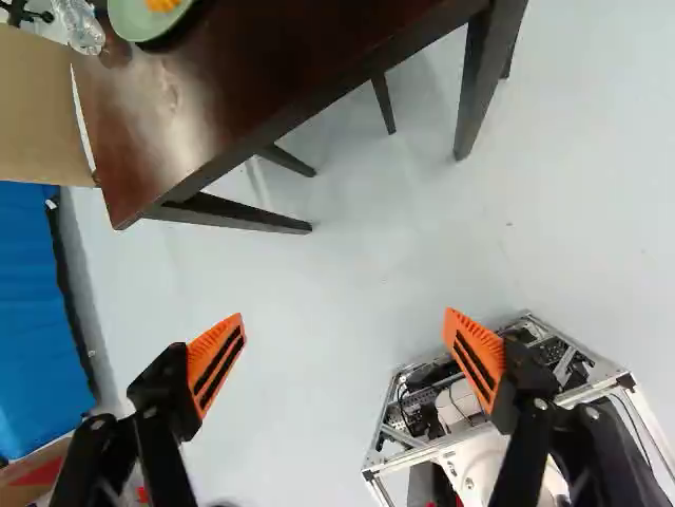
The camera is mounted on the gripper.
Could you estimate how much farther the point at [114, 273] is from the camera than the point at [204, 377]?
Roughly 144.4 cm farther from the camera.

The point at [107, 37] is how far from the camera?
Maybe 46.2 cm.

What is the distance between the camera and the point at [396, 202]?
Its depth is about 100.3 cm.

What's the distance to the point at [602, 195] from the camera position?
I'd say 80.3 cm.

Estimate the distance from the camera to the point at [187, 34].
That's 39.8 cm.

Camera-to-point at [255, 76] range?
Somewhere near 36.1 cm.

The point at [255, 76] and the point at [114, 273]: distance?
Estimated: 183.2 cm.

